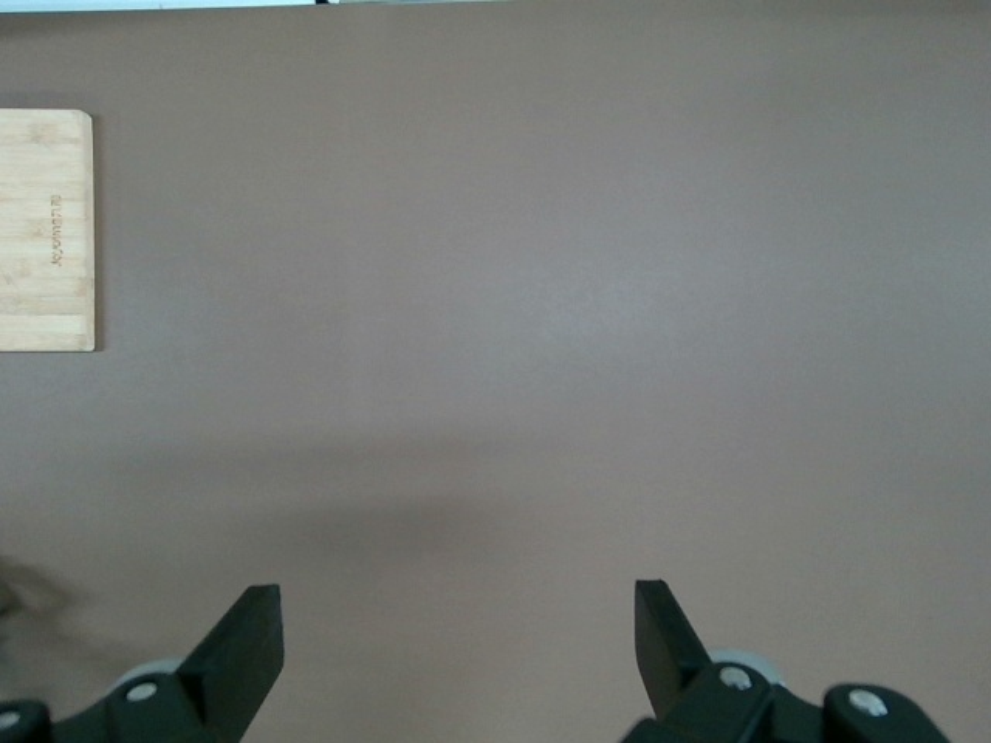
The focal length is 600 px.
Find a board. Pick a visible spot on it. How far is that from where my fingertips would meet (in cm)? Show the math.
Where the fingertips would meet: pixel (459, 592), depth ≈ 16.4 cm
Board: pixel (47, 146), depth ≈ 59.2 cm
Forward = object depth - fingertip depth = 59.2 - 16.4 = 42.8 cm
Right of the fingertips ≈ -44.0 cm
Down from the fingertips ≈ -28.7 cm
Straight-line distance = sqrt(forward^2 + right^2 + down^2) = sqrt(42.8^2 + (-44.0)^2 + (-28.7)^2) = 67.8 cm
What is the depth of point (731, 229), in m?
0.603
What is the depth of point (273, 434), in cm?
61.4
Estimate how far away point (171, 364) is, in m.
0.612
